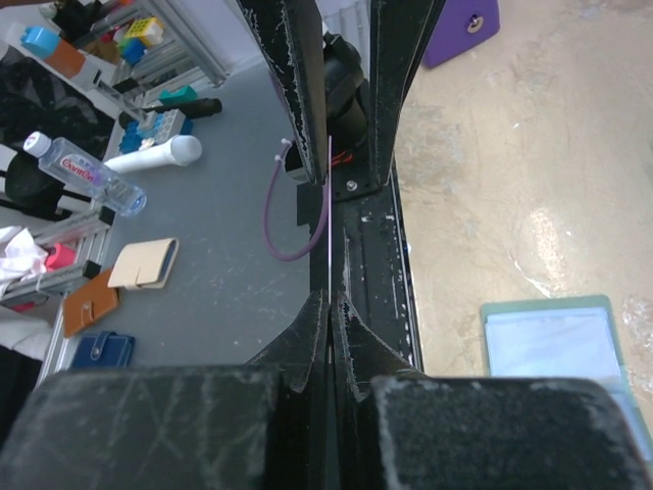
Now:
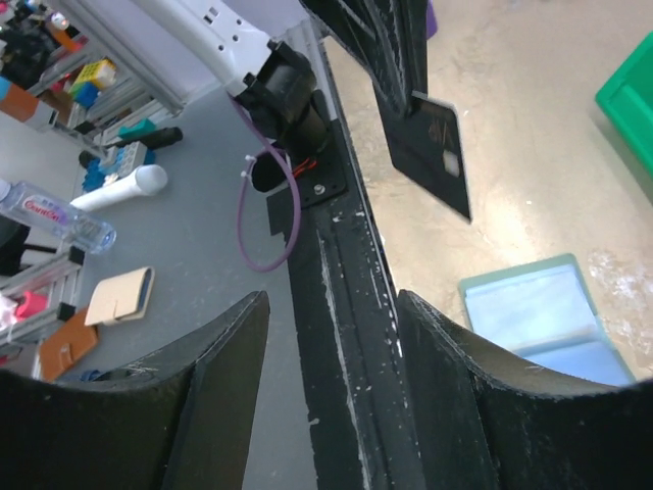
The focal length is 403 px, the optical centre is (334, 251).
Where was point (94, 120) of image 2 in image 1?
[138, 78]
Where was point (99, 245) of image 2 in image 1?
[129, 208]
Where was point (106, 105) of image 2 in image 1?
[151, 64]
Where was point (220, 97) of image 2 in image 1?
[263, 73]
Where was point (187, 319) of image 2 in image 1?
[204, 296]
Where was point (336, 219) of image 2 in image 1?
[364, 219]
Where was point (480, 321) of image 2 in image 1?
[497, 350]
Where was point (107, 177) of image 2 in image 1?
[144, 140]
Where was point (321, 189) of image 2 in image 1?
[354, 186]
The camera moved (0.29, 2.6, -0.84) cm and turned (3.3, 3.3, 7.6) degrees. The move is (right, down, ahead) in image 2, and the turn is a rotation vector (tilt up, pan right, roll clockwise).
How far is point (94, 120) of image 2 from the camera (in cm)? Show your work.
In image 1: (138, 78)
Lens distortion: small
With the camera's turn undone = (138, 78) rotated by (-3.3, -3.3, -7.6) degrees = (93, 129)
Disparity in y = 129 - 120 = 9 px, too small to triangulate
Depth by eye ≈ 103.9 cm
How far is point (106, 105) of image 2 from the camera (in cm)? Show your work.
In image 1: (151, 64)
Lens distortion: small
With the camera's turn undone = (151, 64) rotated by (-3.3, -3.3, -7.6) degrees = (105, 114)
Disparity in y = 114 - 105 = 9 px, too small to triangulate
Depth by eye ≈ 103.0 cm
